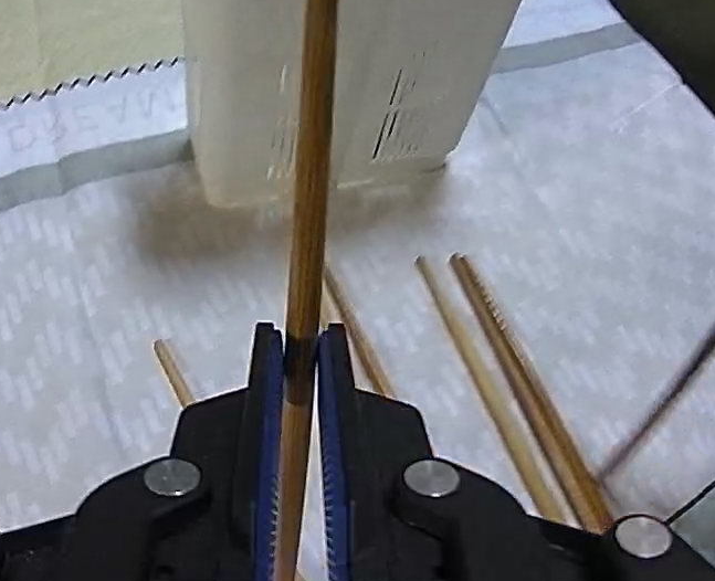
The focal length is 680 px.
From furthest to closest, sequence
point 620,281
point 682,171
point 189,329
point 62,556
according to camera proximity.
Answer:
1. point 682,171
2. point 620,281
3. point 189,329
4. point 62,556

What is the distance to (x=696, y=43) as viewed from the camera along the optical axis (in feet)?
2.720

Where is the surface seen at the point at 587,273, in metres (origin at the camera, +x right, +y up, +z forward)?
(0.123, 0.006, 0.351)

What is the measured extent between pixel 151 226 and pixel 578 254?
0.223m

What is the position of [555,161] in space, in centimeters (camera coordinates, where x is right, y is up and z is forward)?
(11.8, 7.3, 38.5)

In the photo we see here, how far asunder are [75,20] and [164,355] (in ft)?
0.774

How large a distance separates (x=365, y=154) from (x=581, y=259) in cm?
13.1

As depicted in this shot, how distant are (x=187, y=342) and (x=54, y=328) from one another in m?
0.061

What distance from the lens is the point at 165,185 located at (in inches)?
13.04

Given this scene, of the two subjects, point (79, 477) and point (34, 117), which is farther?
point (34, 117)

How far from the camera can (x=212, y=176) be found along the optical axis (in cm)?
31.0

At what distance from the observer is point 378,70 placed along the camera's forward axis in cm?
27.2

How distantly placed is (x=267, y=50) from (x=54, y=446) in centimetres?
18.3

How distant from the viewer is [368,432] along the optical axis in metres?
0.095

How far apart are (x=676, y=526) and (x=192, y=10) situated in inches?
12.35

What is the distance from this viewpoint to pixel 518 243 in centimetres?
35.2

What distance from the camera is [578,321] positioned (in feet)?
1.101

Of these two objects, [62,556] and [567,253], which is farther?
[567,253]

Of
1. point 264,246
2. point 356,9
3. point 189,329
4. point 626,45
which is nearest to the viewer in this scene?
point 356,9

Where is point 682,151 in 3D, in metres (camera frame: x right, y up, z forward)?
(0.220, 0.085, 0.414)

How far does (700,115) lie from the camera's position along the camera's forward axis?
1.428 feet

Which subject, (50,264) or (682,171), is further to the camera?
(682,171)

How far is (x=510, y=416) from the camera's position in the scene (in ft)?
0.998
